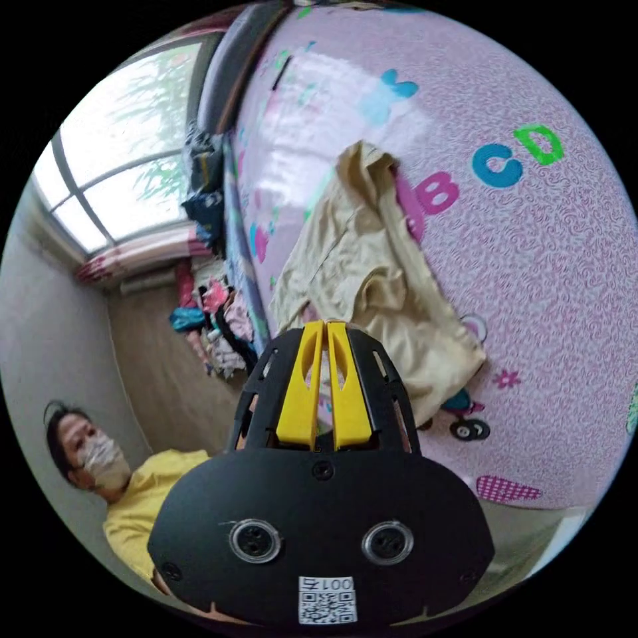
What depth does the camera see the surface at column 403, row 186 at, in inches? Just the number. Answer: 6.8
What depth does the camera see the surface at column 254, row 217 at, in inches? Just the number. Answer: 27.1
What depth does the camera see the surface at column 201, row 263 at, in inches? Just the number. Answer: 94.7
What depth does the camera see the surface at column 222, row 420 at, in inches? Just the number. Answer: 101.3
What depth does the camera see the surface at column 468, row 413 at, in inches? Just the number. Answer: 6.7
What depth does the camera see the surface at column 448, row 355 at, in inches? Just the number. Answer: 6.9
